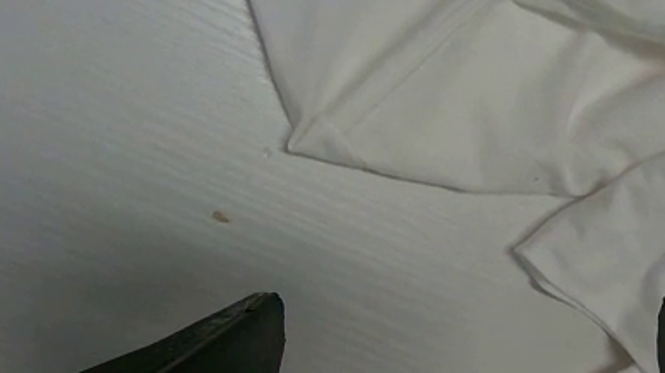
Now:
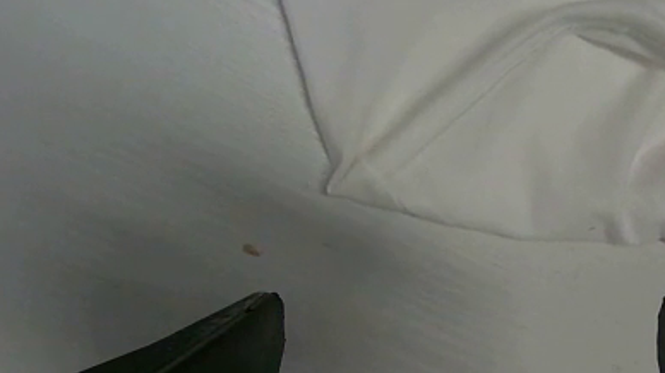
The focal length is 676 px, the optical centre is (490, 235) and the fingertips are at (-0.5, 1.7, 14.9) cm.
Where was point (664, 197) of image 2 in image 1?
[599, 146]
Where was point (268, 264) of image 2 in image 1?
[237, 230]
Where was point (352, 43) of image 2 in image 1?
[307, 10]
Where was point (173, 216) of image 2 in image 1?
[143, 186]
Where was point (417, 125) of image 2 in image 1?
[370, 83]
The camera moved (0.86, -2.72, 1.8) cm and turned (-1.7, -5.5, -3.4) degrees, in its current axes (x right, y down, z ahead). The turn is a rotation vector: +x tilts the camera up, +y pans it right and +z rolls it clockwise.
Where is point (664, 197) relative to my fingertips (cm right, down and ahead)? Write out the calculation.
Same point in image 1: (599, 146)
Lens distortion: small
Corrected for the turn = (599, 146) rotated by (1.7, 5.5, 3.4) degrees = (673, 132)
Parallax in y = 132 − 197 = -65 px
Pixels from centre = 132 − 235 = -103 px
Depth = (focal length × move down − pixels from centre × move ahead) / parallax = (676 × (-2.72) − (-103) × 1.8) / (-65) = (-1838.72 − (-185.4)) / (-65) = -1653.32 / (-65) = 25.4 cm
Right of the camera = (x − centre x) × depth / focal length = (664 − 490) × 25.4 / 676 = 6.5 cm
Down from the camera = (y − centre y) × depth / focal length = (197 − 235) × 25.4 / 676 = -1.4 cm
Offset = (right, down, depth) − fingertips = (6.5, -1.4, 25.4) − (-0.5, 1.7, 14.9) = (7.0, -3.1, 10.5) cm
If I closed now, would that point be between the fingertips? no
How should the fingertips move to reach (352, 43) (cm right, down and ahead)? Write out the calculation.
Same point in image 1: (307, 10)
Lens distortion: small
Corrected for the turn = (307, 10) rotated by (1.7, 5.5, 3.4) degrees = (388, -16)
Parallax in y = -16 − 43 = -59 px
Pixels from centre = -16 − 235 = -251 px
Depth = (focal length × move down − pixels from centre × move ahead) / parallax = (676 × (-2.72) − (-251) × 1.8) / (-59) = (-1838.72 − (-451.8)) / (-59) = -1386.92 / (-59) = 23.5 cm
Right of the camera = (x − centre x) × depth / focal length = (352 − 490) × 23.5 / 676 = -4.8 cm
Down from the camera = (y − centre y) × depth / focal length = (43 − 235) × 23.5 / 676 = -6.7 cm
Offset = (right, down, depth) − fingertips = (-4.8, -6.7, 23.5) − (-0.5, 1.7, 14.9) = (-4.3, -8.4, 8.6) cm
If I closed now, would that point be between the fingertips? no
